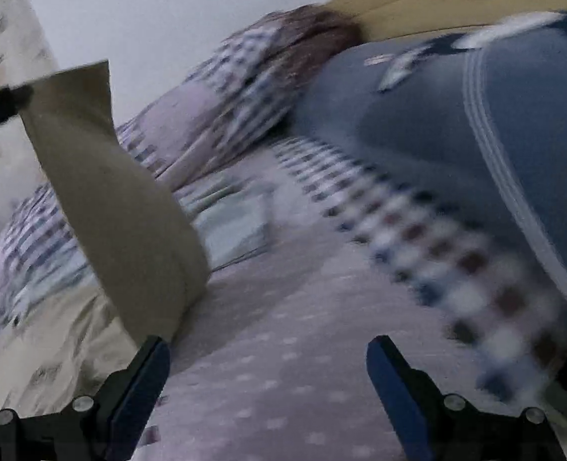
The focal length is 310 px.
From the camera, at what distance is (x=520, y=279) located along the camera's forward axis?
7.19 inches

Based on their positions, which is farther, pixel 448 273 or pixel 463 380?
pixel 448 273

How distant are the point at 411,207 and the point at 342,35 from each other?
0.675 meters

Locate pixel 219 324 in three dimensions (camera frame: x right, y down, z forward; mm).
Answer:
(-70, 102, 322)

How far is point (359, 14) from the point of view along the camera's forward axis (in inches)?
29.31

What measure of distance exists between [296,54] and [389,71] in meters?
0.425

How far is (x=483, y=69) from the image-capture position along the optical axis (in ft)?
0.627

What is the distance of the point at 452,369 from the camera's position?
16.1 cm

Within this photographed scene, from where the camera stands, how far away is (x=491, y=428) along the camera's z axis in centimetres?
5.5

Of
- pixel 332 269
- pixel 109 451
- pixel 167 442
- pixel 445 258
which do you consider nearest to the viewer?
pixel 109 451

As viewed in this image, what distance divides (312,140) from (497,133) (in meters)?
0.590

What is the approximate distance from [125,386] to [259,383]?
17.5 cm

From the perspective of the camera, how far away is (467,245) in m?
0.239

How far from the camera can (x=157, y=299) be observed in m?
0.263

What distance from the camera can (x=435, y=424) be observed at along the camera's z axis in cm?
5.8

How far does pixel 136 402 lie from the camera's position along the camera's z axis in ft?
0.230

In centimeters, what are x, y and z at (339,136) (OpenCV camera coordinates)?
(11.0, -18.3, 57.8)

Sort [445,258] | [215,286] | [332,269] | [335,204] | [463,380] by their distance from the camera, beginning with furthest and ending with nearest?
1. [335,204]
2. [215,286]
3. [332,269]
4. [445,258]
5. [463,380]

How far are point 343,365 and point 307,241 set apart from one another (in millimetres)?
207

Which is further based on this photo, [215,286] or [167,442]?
[215,286]

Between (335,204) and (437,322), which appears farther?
(335,204)

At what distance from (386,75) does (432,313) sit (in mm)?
373

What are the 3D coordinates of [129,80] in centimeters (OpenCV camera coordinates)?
(-61.4, -62.7, 104.5)
